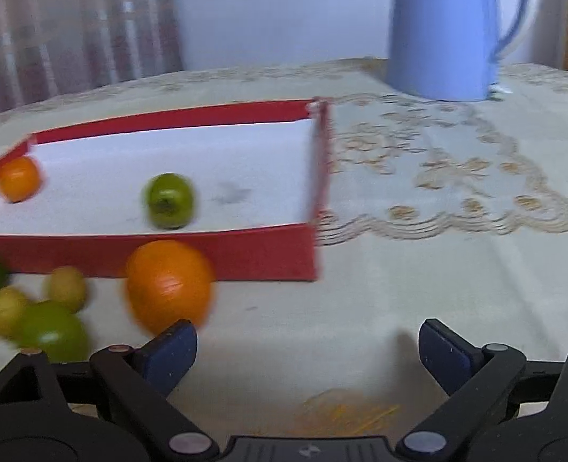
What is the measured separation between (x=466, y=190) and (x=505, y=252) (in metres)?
0.071

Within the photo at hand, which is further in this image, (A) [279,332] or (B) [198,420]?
(A) [279,332]

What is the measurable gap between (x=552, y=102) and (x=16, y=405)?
593 mm

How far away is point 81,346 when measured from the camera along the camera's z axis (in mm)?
156

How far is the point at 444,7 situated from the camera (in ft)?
1.274

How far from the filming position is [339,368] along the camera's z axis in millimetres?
156

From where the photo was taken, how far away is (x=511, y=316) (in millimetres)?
165

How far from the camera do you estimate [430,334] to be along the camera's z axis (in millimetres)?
116

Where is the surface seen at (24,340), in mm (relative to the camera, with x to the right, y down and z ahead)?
(-117, 49, 149)

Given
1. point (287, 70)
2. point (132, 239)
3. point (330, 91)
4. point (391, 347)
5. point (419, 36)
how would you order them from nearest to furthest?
1. point (391, 347)
2. point (132, 239)
3. point (419, 36)
4. point (330, 91)
5. point (287, 70)

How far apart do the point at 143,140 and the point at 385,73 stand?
1.091ft

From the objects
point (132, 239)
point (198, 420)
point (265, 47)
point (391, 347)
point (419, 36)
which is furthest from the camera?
point (265, 47)

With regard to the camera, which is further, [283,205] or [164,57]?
[164,57]

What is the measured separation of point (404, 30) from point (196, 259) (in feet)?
1.364

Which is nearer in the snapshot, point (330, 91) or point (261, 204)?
point (261, 204)

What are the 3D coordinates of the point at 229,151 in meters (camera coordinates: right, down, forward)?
(-0.046, -0.067, 0.335)

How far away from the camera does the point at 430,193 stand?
26.1cm

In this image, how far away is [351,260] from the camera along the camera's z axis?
0.700 feet

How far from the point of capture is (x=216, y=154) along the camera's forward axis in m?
0.332

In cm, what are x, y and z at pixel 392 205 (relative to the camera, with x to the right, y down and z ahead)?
(7.0, -1.6, 25.4)

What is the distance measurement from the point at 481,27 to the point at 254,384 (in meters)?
0.453

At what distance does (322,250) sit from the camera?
223mm

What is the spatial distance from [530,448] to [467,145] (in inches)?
12.71
